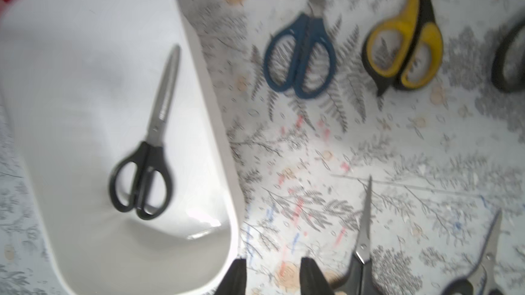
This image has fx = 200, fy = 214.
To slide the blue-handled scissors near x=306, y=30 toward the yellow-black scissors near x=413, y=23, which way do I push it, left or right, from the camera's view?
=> right
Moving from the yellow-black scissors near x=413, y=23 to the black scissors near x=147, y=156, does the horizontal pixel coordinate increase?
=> no
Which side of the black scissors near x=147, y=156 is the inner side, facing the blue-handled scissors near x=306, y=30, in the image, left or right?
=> right
